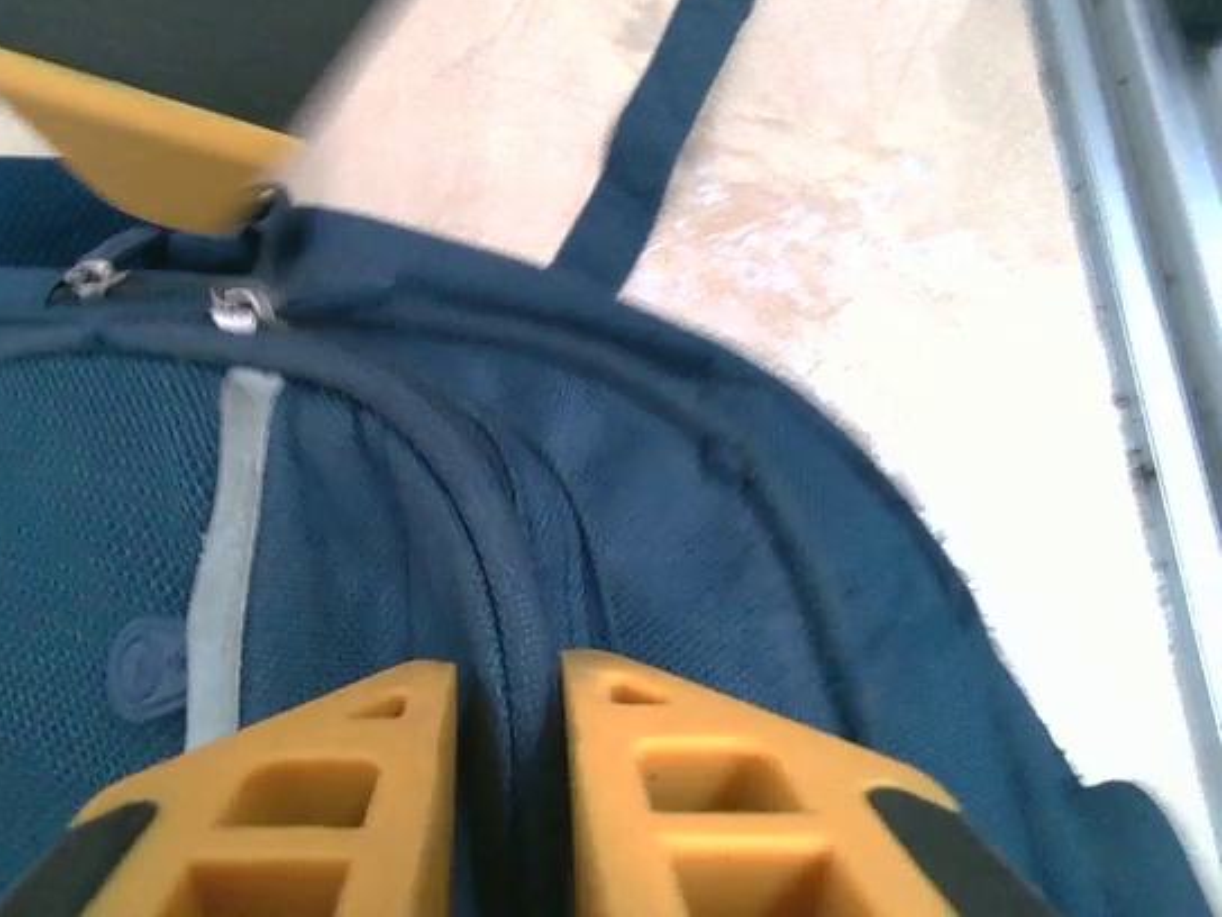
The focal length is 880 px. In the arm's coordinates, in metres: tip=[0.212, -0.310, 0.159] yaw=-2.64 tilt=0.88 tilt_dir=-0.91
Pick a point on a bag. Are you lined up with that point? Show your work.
Bag: at (315, 450)
Going straight down, the gripper lands at: (501, 691)
Offset right in the picture ≈ -0.030 m
Offset up in the picture ≈ 0.034 m
Picture right, in the arm's axes = (cos(yaw), sin(yaw)) = (cos(-2.64), sin(-2.64)) = (-0.877, -0.481)
Picture up, in the arm's axes = (-sin(yaw), cos(yaw)) = (0.481, -0.877)
Move = offset right × picture right + offset up × picture up = -0.030 × (-0.877, -0.481) + 0.034 × (0.481, -0.877) = (0.043, -0.015) m
Goal = tip + move = (0.212, -0.310) + (0.043, -0.015) = (0.255, -0.325) m
Distance to move = √(0.043² + (-0.015)²) = 0.046 m
Lined up (within 0.02 m)? 0.046 ≥ 0.02, so no
